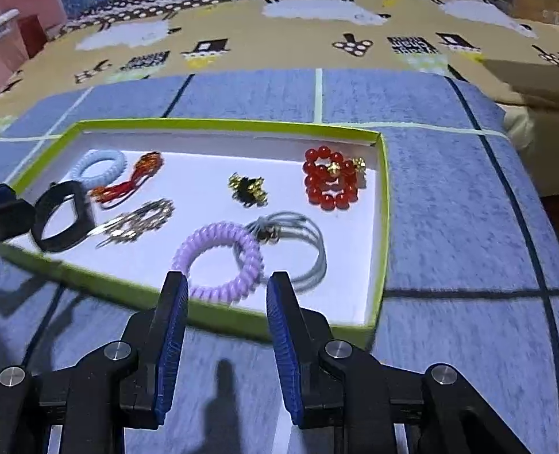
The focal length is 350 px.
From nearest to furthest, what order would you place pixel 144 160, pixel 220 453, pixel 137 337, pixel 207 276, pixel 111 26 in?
pixel 137 337, pixel 220 453, pixel 207 276, pixel 144 160, pixel 111 26

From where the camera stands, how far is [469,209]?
8.88 inches

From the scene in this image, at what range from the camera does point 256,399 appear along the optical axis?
0.16 m

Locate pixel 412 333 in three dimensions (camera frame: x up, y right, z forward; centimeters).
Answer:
(-5.7, 7.2, 17.4)

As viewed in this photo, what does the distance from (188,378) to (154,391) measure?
10.7 centimetres

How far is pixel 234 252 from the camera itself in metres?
0.21

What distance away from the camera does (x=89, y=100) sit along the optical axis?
39.2 centimetres

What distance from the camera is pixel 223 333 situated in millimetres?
181

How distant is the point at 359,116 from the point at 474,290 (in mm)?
190

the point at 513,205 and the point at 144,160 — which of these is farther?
the point at 144,160

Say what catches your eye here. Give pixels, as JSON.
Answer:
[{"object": "tray", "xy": [382, 223]}]

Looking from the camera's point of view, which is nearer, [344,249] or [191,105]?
[344,249]

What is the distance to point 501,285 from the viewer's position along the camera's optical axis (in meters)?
0.18

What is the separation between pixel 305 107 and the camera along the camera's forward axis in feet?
1.07

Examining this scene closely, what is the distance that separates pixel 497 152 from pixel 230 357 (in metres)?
0.27

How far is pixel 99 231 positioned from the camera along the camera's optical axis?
234 millimetres

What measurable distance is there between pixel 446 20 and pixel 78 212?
93.5 cm

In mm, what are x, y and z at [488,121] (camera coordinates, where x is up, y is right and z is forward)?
(96, 210, 295)
